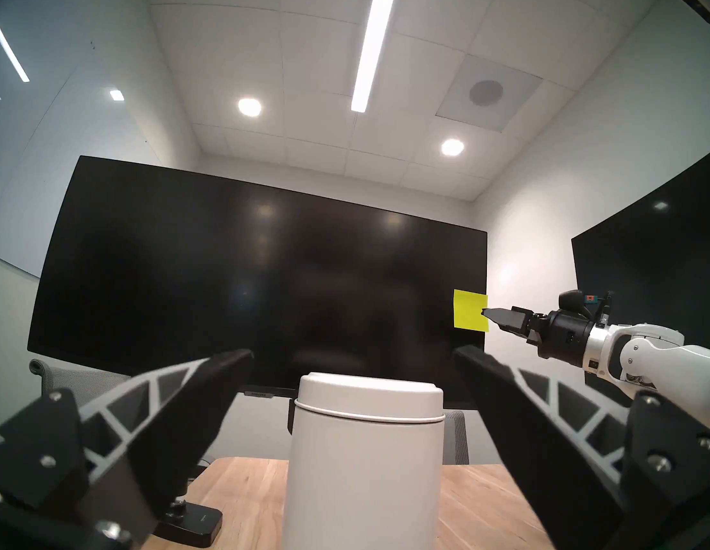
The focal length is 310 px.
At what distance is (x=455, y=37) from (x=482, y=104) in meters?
0.62

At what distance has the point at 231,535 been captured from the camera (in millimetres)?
415

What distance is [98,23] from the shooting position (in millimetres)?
1273

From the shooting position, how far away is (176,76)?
2.29 m

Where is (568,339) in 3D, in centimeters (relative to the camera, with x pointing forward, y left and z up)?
(43.5, -31.8, -9.7)

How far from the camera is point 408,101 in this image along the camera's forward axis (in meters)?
2.34

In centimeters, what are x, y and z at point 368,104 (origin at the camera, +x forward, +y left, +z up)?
(242.0, -11.3, 137.4)

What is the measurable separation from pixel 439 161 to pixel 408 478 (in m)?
3.09

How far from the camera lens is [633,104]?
141.0 cm

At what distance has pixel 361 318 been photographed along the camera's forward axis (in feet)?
1.80

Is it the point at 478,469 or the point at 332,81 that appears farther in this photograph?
the point at 332,81

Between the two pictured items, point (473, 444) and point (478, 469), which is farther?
point (473, 444)

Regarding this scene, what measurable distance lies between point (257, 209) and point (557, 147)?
8.029 ft

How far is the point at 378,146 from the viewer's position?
9.490 feet

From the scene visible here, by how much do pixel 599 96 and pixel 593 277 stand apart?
1214 mm

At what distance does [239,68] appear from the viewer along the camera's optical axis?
218.8 centimetres

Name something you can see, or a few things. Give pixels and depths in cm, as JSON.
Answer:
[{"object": "white trash can", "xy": [364, 490], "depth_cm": 26.3}]

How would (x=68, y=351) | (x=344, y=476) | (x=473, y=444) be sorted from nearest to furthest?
(x=344, y=476) < (x=68, y=351) < (x=473, y=444)
